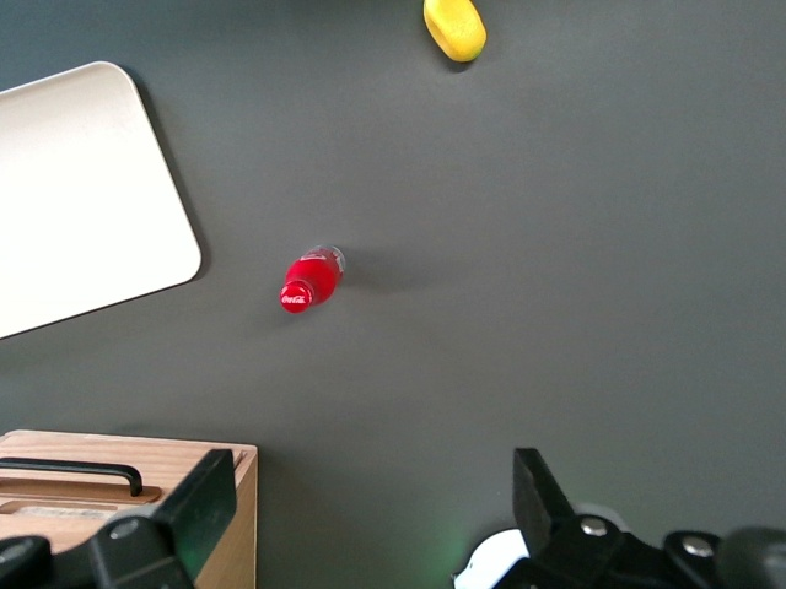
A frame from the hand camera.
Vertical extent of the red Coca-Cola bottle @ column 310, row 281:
17.2 centimeters
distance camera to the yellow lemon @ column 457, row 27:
49.2 centimeters
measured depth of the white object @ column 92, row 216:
56.6 centimeters
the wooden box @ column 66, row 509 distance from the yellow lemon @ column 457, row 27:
65.4 centimeters
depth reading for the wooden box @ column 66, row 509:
49.5 centimeters
